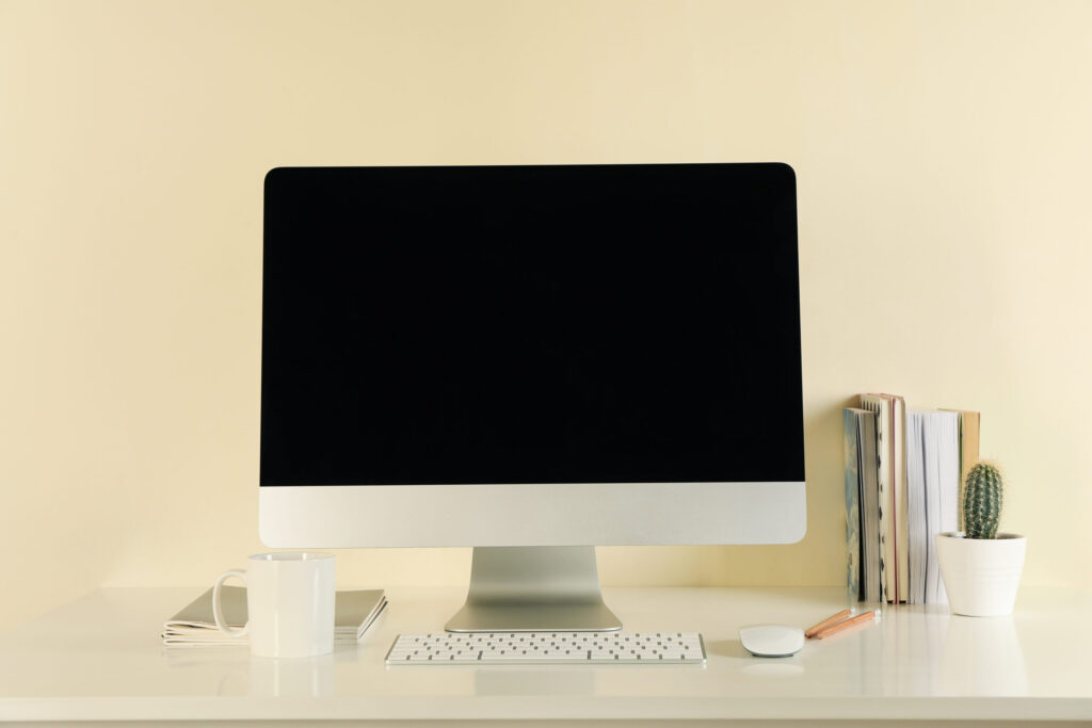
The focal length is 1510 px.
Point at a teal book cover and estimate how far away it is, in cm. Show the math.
Location: (853, 505)
Endpoints: (849, 409), (855, 597)
Apparent size = √((855 − 849)² + (597 − 409)²) = 188 px
True size ≈ 21.7 cm
Distance from the camera = focal length × true size ÷ apparent size = 1510 × 21.7 ÷ 188 = 174.3 cm
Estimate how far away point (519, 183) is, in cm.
161.0
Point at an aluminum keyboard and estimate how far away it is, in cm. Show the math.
Location: (548, 647)
Endpoints: (391, 647), (703, 647)
Apparent size = 703 − 391 = 312 px
True size ≈ 29.9 cm
Distance from the camera = focal length × true size ÷ apparent size = 1510 × 29.9 ÷ 312 = 144.7 cm
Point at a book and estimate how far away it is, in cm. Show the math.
Location: (236, 617)
Endpoints: (164, 626), (384, 608)
Apparent size = √((384 − 164)² + (626 − 608)²) = 221 px
True size ≈ 22.7 cm
Distance from the camera = focal length × true size ÷ apparent size = 1510 × 22.7 ÷ 221 = 155.1 cm
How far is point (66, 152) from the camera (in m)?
1.880
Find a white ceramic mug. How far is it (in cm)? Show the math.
Location: (284, 603)
Endpoints: (212, 602), (333, 604)
Apparent size = √((333 − 212)² + (604 − 602)²) = 121 px
True size ≈ 11.7 cm
Distance from the camera = focal length × true size ÷ apparent size = 1510 × 11.7 ÷ 121 = 146.0 cm
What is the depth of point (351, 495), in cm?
156.5
